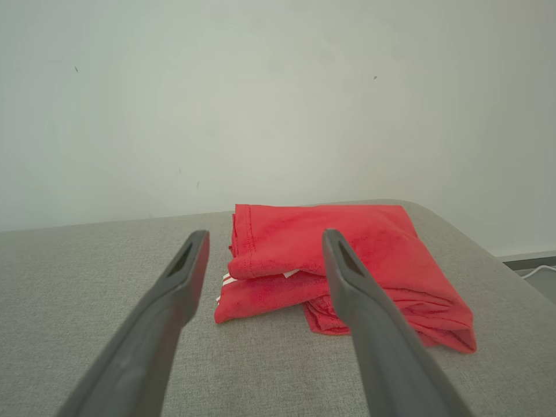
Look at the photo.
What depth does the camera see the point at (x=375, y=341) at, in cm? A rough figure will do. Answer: 6
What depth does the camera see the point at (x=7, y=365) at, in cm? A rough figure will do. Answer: 23
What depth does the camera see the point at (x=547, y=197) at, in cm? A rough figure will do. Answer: 73
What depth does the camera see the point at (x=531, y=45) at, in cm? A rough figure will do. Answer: 56
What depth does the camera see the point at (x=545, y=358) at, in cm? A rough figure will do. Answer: 24
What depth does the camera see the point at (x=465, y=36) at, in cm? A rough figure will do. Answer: 54
